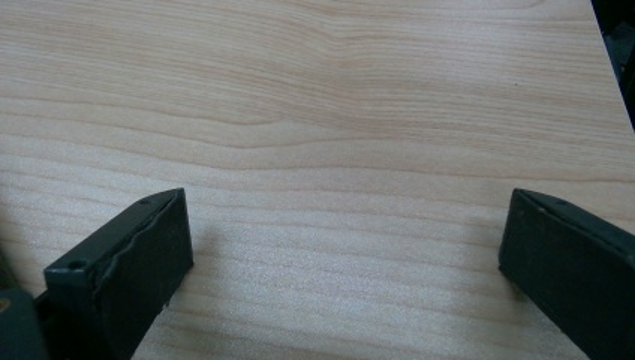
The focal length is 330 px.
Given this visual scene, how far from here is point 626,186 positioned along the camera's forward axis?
104mm

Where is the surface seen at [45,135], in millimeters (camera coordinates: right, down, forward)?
(-97, -16, 115)

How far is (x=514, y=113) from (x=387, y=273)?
0.077 meters

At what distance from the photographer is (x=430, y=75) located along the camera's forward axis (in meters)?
0.127

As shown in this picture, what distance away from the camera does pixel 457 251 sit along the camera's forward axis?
95 mm

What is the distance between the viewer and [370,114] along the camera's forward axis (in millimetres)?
118

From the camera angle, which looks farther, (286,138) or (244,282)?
(286,138)

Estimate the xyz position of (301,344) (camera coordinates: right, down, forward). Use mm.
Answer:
(-4, 43, 85)

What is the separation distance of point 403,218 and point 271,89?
6.8cm

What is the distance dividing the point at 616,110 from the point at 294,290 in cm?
13.2

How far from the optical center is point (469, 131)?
0.376 ft

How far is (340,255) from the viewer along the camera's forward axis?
9.5 cm

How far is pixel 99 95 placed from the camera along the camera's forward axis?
124mm

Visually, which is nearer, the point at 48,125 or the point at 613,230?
the point at 613,230

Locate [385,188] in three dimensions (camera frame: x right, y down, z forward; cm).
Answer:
(2.2, 0.3, 10.5)

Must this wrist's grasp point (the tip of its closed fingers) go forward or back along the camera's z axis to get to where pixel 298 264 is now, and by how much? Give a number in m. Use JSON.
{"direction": "back", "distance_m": 0.018}

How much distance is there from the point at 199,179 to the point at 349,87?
0.210ft

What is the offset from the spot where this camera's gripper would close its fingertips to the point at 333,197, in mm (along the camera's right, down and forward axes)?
(-4, -1, -9)

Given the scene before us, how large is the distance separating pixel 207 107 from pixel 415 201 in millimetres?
81

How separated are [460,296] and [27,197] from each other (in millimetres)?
137

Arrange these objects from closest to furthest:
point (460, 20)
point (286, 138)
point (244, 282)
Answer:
point (244, 282), point (286, 138), point (460, 20)

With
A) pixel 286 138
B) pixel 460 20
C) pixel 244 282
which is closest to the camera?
pixel 244 282

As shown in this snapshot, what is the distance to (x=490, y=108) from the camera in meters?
0.119

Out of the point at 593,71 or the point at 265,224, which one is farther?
the point at 593,71

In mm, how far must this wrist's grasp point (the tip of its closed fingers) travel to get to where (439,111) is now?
48

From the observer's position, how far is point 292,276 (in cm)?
9.2

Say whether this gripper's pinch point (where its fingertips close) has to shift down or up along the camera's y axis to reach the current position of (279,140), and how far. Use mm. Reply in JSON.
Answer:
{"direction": "up", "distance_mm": 20}
